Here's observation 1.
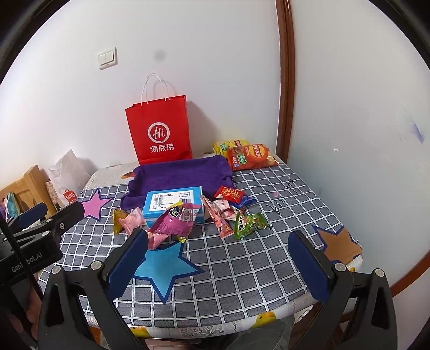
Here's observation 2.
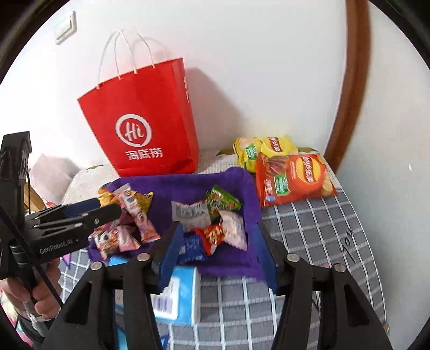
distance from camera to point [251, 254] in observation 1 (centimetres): 33.3
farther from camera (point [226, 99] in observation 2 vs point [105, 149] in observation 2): point [226, 99] in observation 2
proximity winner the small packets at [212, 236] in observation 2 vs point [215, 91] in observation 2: small packets at [212, 236] in observation 2
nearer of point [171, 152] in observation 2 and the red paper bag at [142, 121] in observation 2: red paper bag at [142, 121] in observation 2
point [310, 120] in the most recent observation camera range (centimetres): 43.4
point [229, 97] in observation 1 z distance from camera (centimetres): 66.3
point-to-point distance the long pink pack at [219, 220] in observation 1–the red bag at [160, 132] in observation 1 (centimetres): 39.6
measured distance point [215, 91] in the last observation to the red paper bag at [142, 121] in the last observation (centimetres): 19.7
